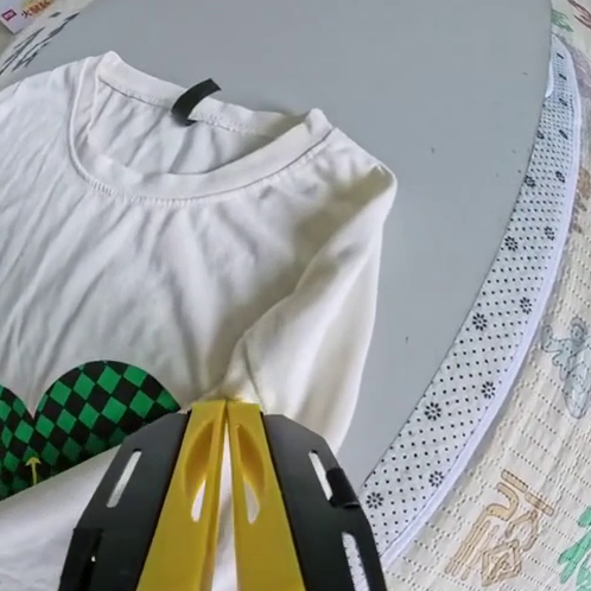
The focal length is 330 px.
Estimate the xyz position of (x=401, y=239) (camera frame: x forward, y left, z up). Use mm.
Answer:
(209, -65, 37)

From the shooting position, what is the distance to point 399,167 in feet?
0.73

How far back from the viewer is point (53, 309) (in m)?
0.18

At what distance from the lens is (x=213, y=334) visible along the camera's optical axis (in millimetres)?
185

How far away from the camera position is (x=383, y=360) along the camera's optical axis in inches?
7.52

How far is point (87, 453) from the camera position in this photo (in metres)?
0.16

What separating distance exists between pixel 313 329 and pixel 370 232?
6.8 cm

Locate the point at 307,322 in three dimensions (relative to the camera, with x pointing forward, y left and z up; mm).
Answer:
(176, -6, -14)

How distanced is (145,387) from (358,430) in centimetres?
12.8

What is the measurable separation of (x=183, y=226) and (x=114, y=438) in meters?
0.14

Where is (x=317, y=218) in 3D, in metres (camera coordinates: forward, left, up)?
(0.204, -0.014, 0.046)

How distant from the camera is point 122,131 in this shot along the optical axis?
218mm

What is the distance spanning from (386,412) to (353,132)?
18.2 centimetres

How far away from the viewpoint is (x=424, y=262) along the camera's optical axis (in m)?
0.21

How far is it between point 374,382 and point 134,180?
19.7cm

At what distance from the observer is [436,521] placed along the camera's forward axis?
17.8cm

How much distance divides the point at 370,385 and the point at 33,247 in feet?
0.80

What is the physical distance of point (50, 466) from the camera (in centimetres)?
15.8
